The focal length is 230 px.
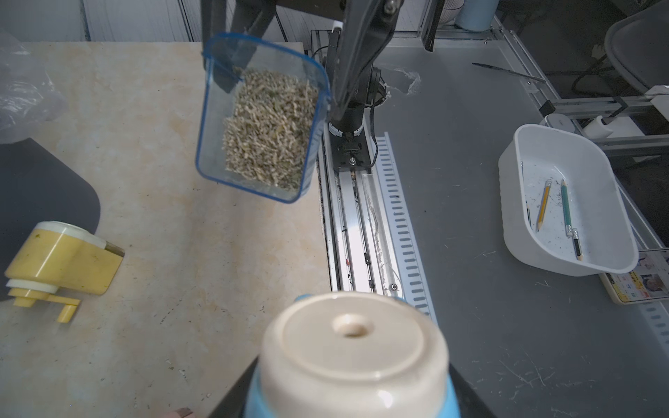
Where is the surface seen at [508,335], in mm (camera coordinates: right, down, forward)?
(234, 150, 331)

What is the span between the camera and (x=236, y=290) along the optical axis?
327 millimetres

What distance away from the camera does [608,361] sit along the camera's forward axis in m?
0.327

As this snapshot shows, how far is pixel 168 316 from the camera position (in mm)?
306

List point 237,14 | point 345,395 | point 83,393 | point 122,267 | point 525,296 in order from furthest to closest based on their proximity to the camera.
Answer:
point 525,296
point 122,267
point 83,393
point 237,14
point 345,395

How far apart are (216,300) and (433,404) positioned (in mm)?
335

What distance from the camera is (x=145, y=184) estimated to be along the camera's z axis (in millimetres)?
381

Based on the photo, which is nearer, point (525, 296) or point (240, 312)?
point (240, 312)

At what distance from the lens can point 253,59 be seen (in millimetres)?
106

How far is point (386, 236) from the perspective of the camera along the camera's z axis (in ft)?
1.247

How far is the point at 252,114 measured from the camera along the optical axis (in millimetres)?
121

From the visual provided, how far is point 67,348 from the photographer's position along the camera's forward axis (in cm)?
28.3

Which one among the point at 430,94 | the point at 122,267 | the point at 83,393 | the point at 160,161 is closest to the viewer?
the point at 83,393

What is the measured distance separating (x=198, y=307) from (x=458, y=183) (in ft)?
1.511

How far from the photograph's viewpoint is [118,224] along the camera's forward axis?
35.1 centimetres

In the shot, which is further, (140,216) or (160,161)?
(160,161)

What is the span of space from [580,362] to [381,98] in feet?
1.744

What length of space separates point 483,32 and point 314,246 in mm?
759

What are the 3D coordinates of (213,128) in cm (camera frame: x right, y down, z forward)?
(-6.4, -4.3, 11.6)

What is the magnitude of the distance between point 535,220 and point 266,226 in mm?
463

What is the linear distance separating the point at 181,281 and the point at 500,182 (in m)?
0.549

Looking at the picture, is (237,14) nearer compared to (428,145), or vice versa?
(237,14)

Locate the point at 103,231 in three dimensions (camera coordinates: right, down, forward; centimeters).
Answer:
(-35.4, 1.3, 34.5)
